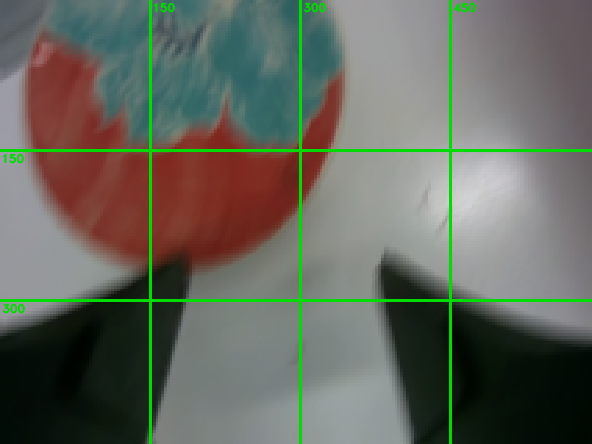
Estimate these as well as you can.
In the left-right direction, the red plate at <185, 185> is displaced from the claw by 6.7cm to the left.
